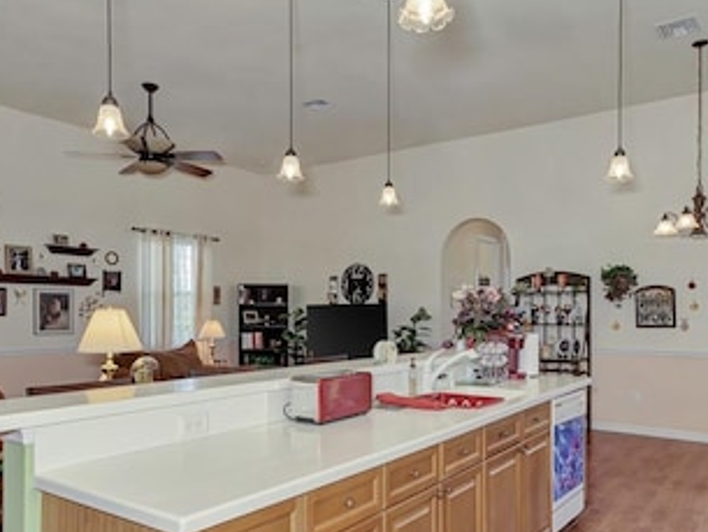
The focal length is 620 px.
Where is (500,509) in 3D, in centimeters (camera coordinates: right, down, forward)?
(69, 114, 281)

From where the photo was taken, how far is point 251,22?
4.83 metres

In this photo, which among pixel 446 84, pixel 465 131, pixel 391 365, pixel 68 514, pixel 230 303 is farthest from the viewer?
pixel 230 303

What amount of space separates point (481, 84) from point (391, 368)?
378 centimetres

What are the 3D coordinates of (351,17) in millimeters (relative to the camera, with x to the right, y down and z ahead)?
(-1, -1795, 4723)

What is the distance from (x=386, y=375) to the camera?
3.18 meters

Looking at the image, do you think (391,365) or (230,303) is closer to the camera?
(391,365)

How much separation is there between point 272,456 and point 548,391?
205 centimetres

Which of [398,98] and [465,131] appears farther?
[465,131]

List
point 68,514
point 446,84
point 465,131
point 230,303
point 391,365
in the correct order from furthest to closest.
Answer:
1. point 230,303
2. point 465,131
3. point 446,84
4. point 391,365
5. point 68,514

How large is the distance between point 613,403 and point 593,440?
0.61 meters

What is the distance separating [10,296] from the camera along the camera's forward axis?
6849 mm

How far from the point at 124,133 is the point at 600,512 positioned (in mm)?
3815

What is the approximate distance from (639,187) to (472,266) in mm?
2953

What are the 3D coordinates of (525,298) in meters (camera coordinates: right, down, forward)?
(2.06, 0.41, 7.35)

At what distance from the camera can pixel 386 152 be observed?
870cm

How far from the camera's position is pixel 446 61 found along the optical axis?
5531 millimetres

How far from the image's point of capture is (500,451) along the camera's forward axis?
2.83 meters

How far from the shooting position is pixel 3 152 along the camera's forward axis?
6.89 meters

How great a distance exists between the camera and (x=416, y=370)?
3.33m

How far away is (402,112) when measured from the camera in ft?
23.0

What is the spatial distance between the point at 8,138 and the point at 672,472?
731 cm

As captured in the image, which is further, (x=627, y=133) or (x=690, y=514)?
(x=627, y=133)
